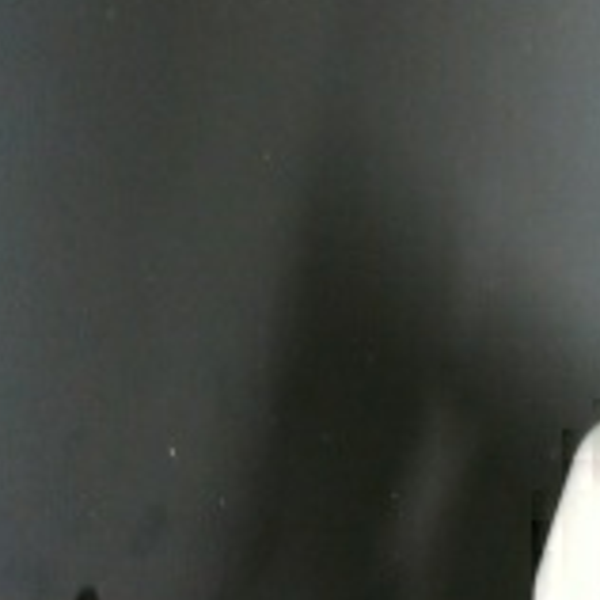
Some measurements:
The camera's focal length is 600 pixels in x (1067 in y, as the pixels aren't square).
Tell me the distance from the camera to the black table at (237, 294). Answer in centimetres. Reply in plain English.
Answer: Seen from the camera, the black table at (237, 294) lies at a depth of 20.0 centimeters.
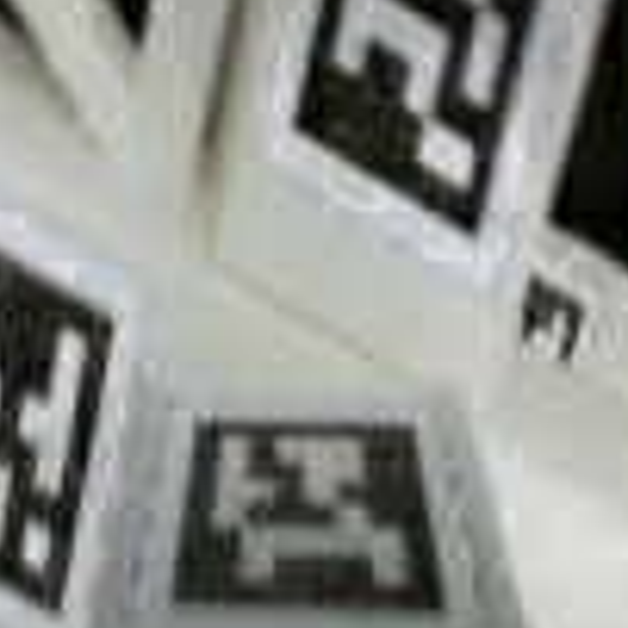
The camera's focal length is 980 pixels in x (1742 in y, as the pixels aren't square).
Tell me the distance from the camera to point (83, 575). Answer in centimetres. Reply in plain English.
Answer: Seen from the camera, point (83, 575) lies at a depth of 10.3 centimeters.
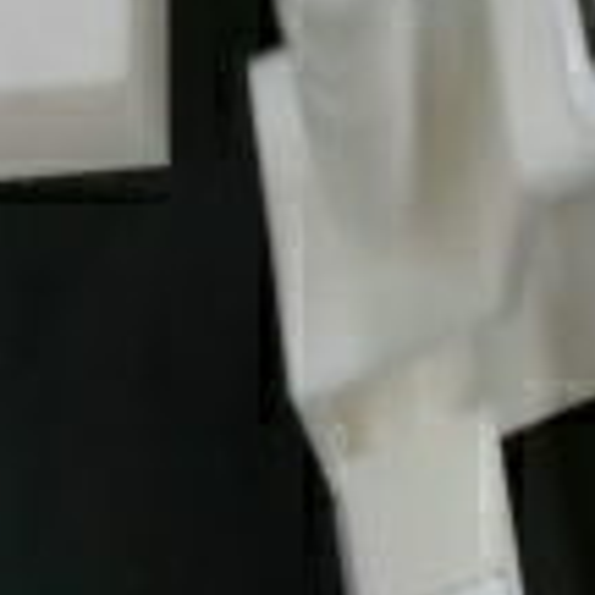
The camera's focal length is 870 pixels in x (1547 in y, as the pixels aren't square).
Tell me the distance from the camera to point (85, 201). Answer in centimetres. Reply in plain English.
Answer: Seen from the camera, point (85, 201) lies at a depth of 21.1 centimeters.
